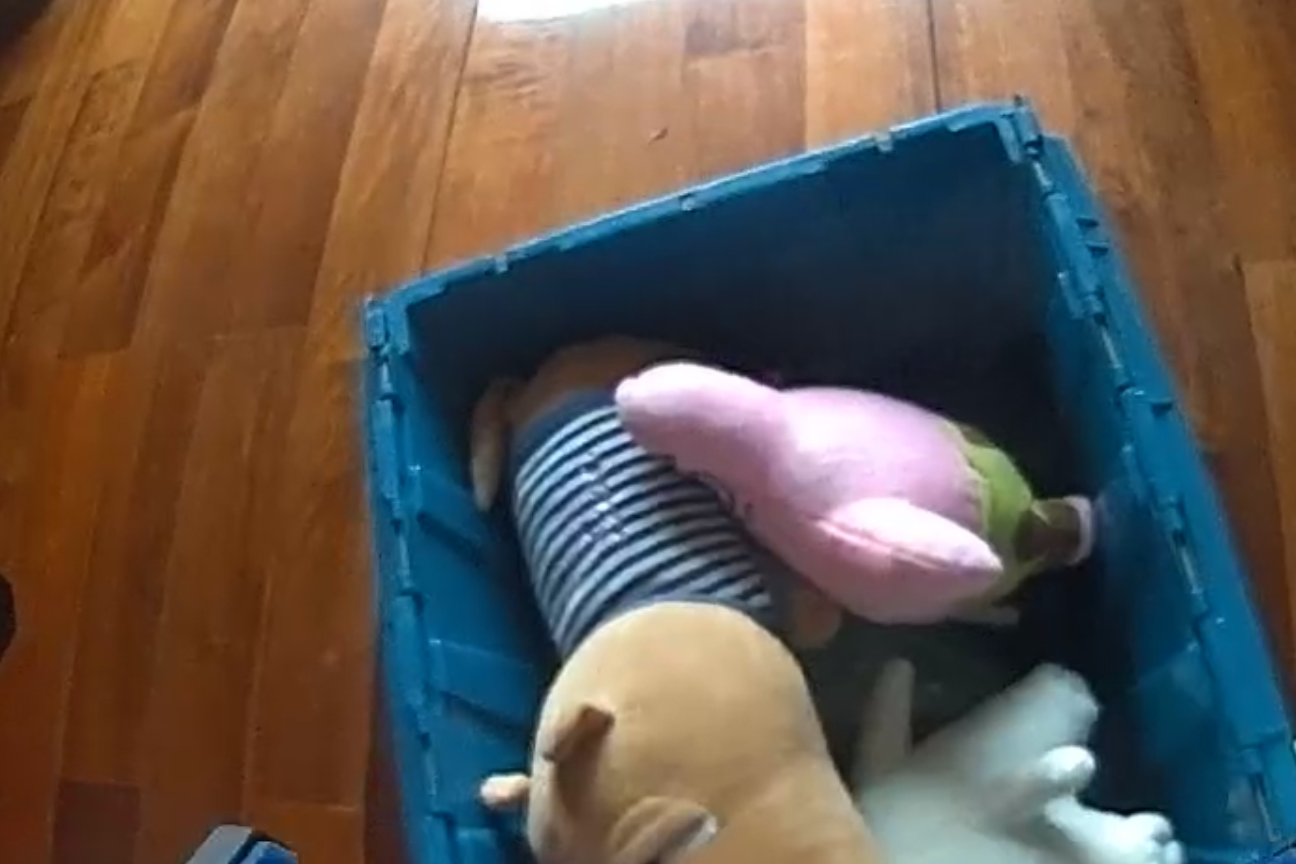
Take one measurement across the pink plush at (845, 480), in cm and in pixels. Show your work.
True size ≈ 11.0 cm
Edges: (797, 579), (887, 397)
Size in the image = √((887 - 797)² + (579 - 397)²) = 203 px
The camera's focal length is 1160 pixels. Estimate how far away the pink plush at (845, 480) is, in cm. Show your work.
Depth = focal length · true size / size in the image = 1160 · 11.0 / 203 = 62.9 cm
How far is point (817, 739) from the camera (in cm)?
57.1
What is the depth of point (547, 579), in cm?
66.4
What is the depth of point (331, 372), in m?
1.019
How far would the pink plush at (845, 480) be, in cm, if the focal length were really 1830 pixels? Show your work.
Depth = focal length · true size / size in the image = 1830 · 11.0 / 203 = 99.2 cm
